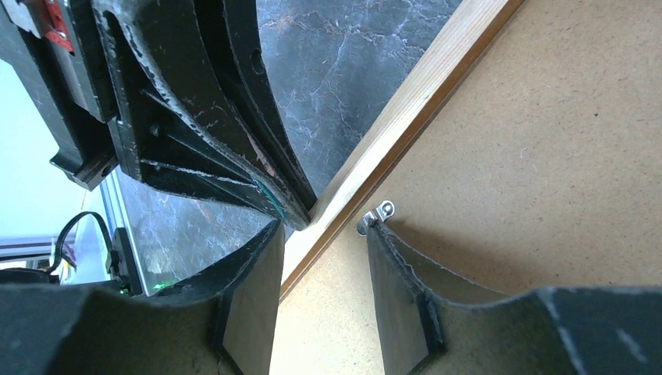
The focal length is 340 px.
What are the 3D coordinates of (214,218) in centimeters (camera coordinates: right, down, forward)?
(-9.6, 2.5, 28.3)

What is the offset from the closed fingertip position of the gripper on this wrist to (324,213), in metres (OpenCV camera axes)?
(-0.001, -0.005, 0.015)

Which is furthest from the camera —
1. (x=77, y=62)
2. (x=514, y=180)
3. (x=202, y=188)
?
(x=202, y=188)

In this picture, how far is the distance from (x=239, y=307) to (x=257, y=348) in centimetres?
2.3

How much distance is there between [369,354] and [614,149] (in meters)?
0.123

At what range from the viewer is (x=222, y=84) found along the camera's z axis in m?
0.119

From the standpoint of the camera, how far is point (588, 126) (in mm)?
100

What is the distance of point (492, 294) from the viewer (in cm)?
7.0

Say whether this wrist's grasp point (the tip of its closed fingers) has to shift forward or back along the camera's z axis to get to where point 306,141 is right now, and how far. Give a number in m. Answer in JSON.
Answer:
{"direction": "forward", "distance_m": 0.055}

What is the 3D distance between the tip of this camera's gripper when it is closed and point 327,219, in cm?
1.4

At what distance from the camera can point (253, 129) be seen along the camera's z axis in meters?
0.134

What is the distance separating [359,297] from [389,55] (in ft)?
0.384

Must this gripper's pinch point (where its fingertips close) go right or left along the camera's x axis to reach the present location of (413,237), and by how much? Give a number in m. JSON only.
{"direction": "right", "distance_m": 0.037}

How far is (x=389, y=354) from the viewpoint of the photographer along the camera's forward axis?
9.3 cm

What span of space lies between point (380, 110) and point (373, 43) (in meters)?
0.035

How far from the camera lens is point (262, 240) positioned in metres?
0.113

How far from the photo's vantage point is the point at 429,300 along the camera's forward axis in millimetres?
64

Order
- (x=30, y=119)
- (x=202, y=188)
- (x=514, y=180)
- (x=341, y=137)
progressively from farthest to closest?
(x=30, y=119) > (x=341, y=137) > (x=202, y=188) > (x=514, y=180)

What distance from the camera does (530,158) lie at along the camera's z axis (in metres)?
0.111

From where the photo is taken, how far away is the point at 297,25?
21.3 cm

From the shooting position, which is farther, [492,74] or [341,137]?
[341,137]

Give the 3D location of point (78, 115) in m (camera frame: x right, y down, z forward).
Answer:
(-0.085, -0.025, 0.114)

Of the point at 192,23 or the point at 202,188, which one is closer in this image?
the point at 192,23

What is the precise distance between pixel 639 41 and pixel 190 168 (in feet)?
0.503

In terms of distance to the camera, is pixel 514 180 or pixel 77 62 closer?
pixel 77 62

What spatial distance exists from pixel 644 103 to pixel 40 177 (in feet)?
2.484

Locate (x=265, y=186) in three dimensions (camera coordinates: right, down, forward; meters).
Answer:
(-0.027, -0.001, 0.143)
